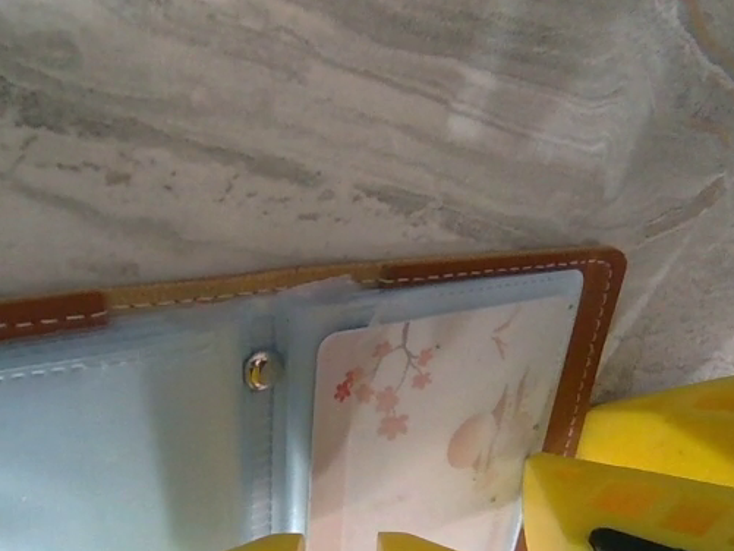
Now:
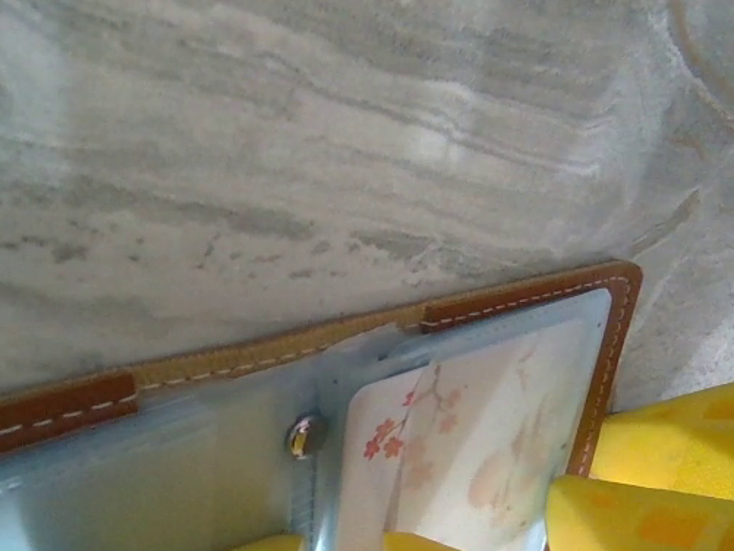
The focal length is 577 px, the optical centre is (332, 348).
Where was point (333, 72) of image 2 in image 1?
[338, 45]
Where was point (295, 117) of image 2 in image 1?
[305, 82]
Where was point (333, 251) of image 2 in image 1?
[338, 199]
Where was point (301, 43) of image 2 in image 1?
[310, 20]
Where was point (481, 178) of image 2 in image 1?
[480, 146]
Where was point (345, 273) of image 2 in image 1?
[348, 220]
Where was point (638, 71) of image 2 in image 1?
[646, 55]
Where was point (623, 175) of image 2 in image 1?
[633, 155]
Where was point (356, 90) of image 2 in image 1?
[360, 61]
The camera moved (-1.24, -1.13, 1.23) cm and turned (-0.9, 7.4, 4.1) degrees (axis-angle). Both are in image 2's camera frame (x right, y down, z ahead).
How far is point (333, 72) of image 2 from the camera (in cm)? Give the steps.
Match in image 1: (338, 45)
Lens distortion: small
With the camera's turn undone = (338, 45) rotated by (0.9, -7.4, -4.1) degrees = (240, 33)
Shift in x = 240 - 333 = -93 px
Pixels from centre = 240 - 332 = -92 px
Depth = (focal length · move right - pixels from centre · move ahead) / shift = (577 · (-1.24) - (-92) · 1.23) / (-93) = (-715.48 - (-113.16)) / (-93) = -602.32 / (-93) = 6.5 cm
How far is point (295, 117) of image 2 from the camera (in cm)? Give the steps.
Match in image 1: (305, 82)
Lens distortion: small
With the camera's turn undone = (305, 82) rotated by (0.9, -7.4, -4.1) degrees = (209, 72)
Shift in x = 209 - 295 = -86 px
Pixels from centre = 209 - 332 = -123 px
Depth = (focal length · move right - pixels from centre · move ahead) / shift = (577 · (-1.24) - (-123) · 1.23) / (-86) = (-715.48 - (-151.29)) / (-86) = -564.19 / (-86) = 6.6 cm
